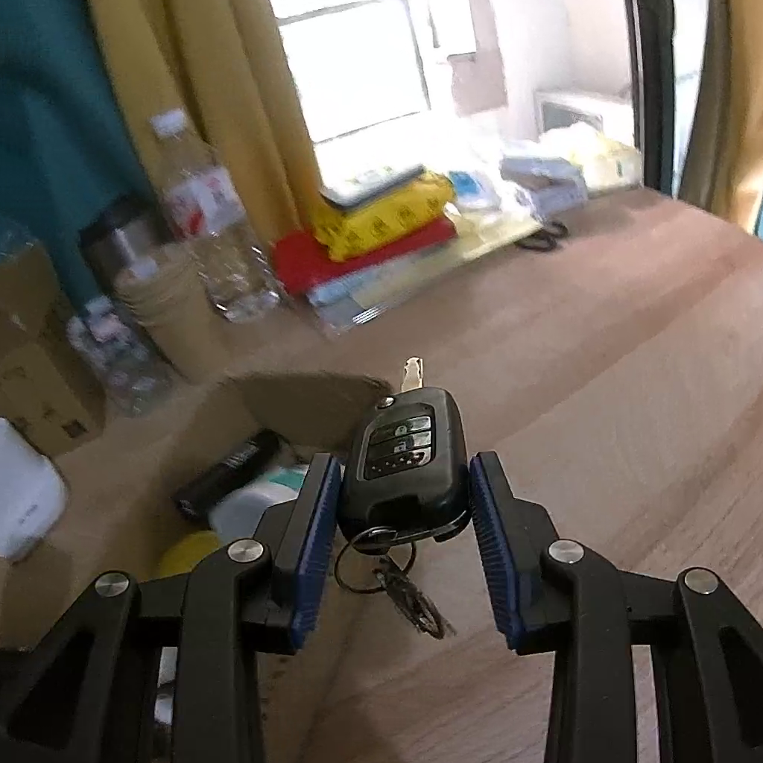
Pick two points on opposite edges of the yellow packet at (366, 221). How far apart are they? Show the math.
Physical span ≈ 14.6 cm
Opposite edges: (315, 238), (454, 194)
Apparent span = sqrt((454 - 315)^2 + (238 - 194)^2) = 146 px
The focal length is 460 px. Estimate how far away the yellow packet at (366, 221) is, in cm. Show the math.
Distance = focal length * physical span / apparent span = 460 * 14.6 / 146 = 46.0 cm
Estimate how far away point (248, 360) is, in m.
0.411
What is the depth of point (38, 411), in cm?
32.7
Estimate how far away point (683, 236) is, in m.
0.402
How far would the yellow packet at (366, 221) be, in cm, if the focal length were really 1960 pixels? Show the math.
Distance = focal length * physical span / apparent span = 1960 * 14.6 / 146 = 196.0 cm
